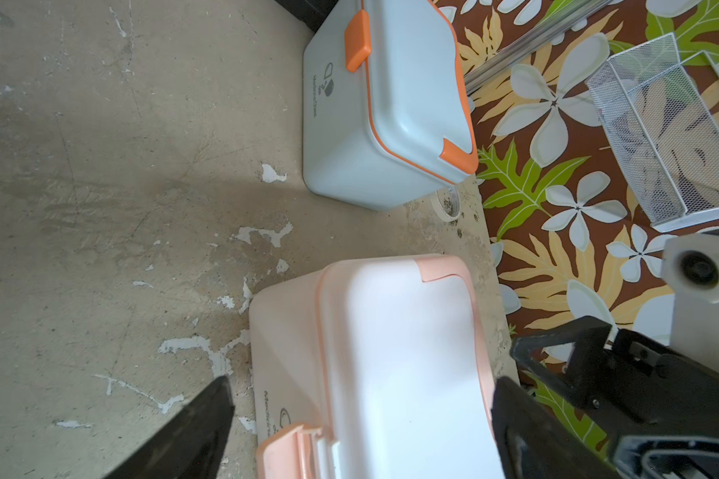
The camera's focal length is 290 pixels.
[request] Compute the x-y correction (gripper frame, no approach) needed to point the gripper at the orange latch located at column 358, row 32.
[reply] 0.5 cm to the left; 12.5 cm up
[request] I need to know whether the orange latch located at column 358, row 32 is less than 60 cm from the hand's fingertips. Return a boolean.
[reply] True
